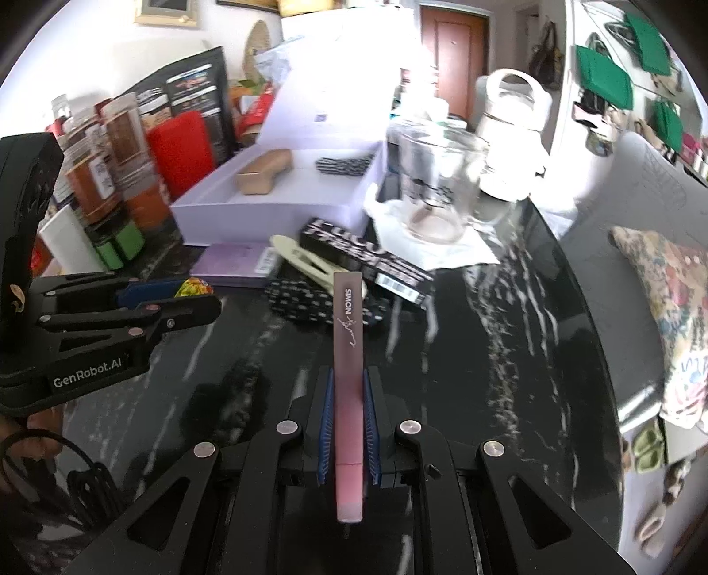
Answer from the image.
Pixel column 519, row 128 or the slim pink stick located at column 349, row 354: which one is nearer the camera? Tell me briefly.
The nearer one is the slim pink stick located at column 349, row 354.
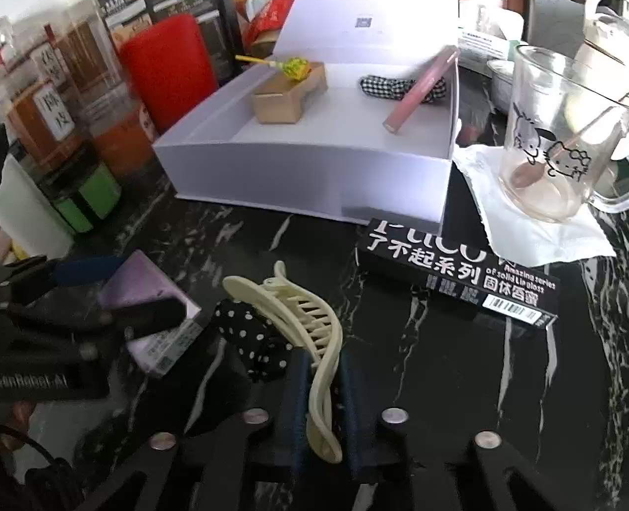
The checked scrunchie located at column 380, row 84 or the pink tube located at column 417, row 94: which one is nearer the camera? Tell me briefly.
The nearer one is the pink tube.
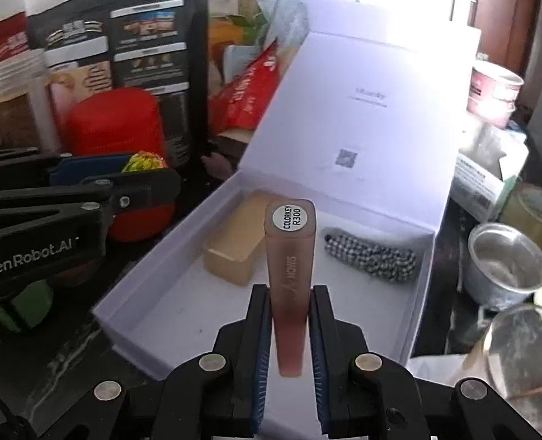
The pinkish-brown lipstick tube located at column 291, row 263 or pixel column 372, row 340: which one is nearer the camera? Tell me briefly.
The nearer one is the pinkish-brown lipstick tube located at column 291, row 263.
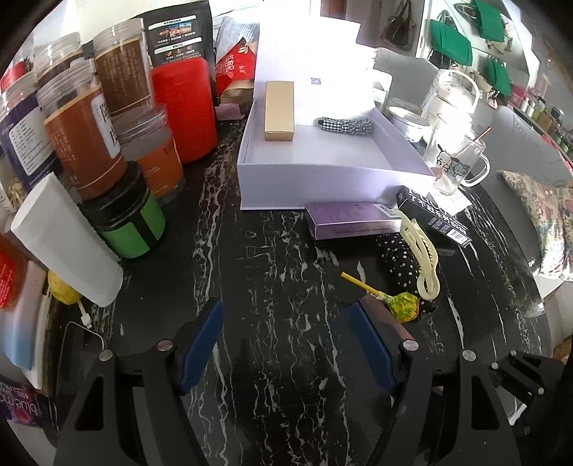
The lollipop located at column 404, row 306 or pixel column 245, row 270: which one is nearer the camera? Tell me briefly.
The nearer one is the lollipop located at column 404, row 306.
